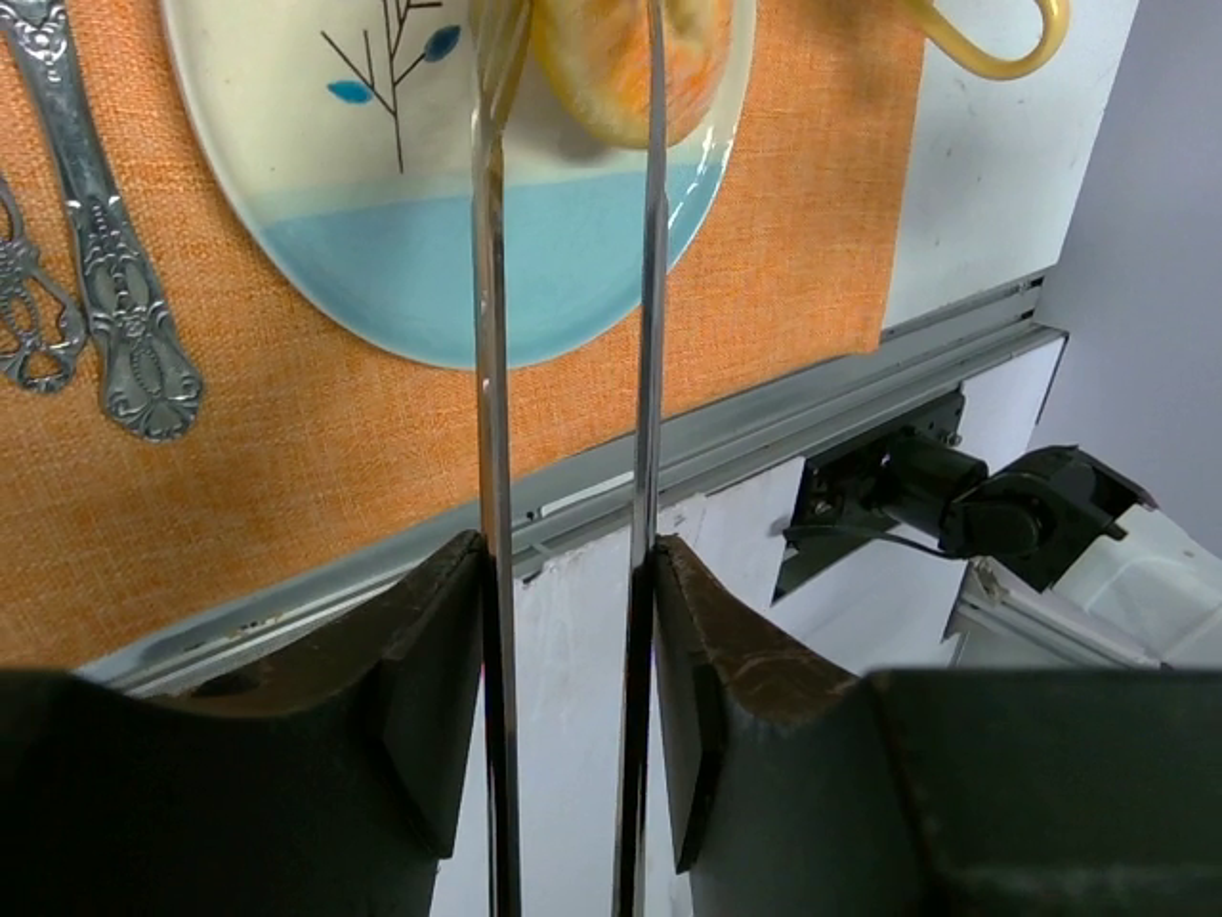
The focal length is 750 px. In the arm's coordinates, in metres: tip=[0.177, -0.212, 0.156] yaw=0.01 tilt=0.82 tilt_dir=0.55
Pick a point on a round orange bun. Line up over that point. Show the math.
Round orange bun: pixel (592, 42)
Going straight down, the gripper lands at: (301, 372)
Offset right in the picture ≈ 0.082 m
Offset up in the picture ≈ 0.090 m
Picture right, in the arm's axes = (cos(yaw), sin(yaw)) = (cos(0.01), sin(0.01)) = (1.000, 0.010)
Picture up, in the arm's axes = (-sin(yaw), cos(yaw)) = (-0.010, 1.000)
Move = offset right * picture right + offset up * picture up = 0.082 * (1.000, 0.010) + 0.090 * (-0.010, 1.000) = (0.081, 0.091) m
Target = tip + move = (0.177, -0.212) + (0.081, 0.091) = (0.258, -0.121) m
Distance to move = sqrt(0.081^2 + 0.091^2) = 0.122 m
Lined up already (within 0.02 m)? 0.122 >= 0.02, so no
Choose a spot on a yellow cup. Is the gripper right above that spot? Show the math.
Yellow cup: pixel (957, 46)
Going straight down, the gripper lands at: (301, 372)
Offset right in the picture ≈ 0.266 m
Offset up in the picture ≈ 0.090 m
Picture right, in the arm's axes = (cos(yaw), sin(yaw)) = (cos(0.01), sin(0.01)) = (1.000, 0.010)
Picture up, in the arm's axes = (-sin(yaw), cos(yaw)) = (-0.010, 1.000)
Move = offset right * picture right + offset up * picture up = 0.266 * (1.000, 0.010) + 0.090 * (-0.010, 1.000) = (0.265, 0.093) m
Target = tip + move = (0.177, -0.212) + (0.265, 0.093) = (0.442, -0.119) m
Distance to move = sqrt(0.265^2 + 0.093^2) = 0.281 m
Lined up (within 0.02 m)? 0.281 >= 0.02, so no
